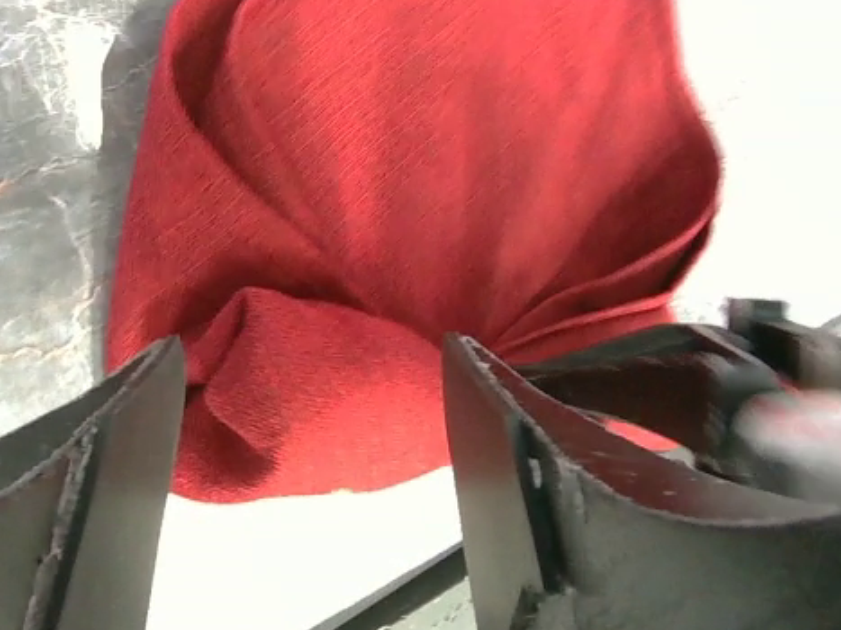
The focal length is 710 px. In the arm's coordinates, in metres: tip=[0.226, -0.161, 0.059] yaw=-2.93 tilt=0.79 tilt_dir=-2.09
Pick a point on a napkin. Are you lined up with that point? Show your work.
Napkin: at (418, 137)
Spot straight below the gripper: (213, 291)
Gap right in the image ≈ 0.072 m
Gap up in the image ≈ 0.035 m
Image right, in the arm's axes = (cos(yaw), sin(yaw)) = (cos(-2.93), sin(-2.93)) = (-0.978, -0.210)
Image up, in the arm's axes = (-sin(yaw), cos(yaw)) = (0.210, -0.978)
Move = gap right · image right + gap up · image up = 0.072 · (-0.978, -0.210) + 0.035 · (0.210, -0.978) = (-0.063, -0.049) m
Target = tip + move = (0.226, -0.161) + (-0.063, -0.049) = (0.163, -0.210) m
Length of the move = √((-0.063)² + (-0.049)²) = 0.080 m
Lined up (within 0.02 m)? 0.080 ≥ 0.02, so no
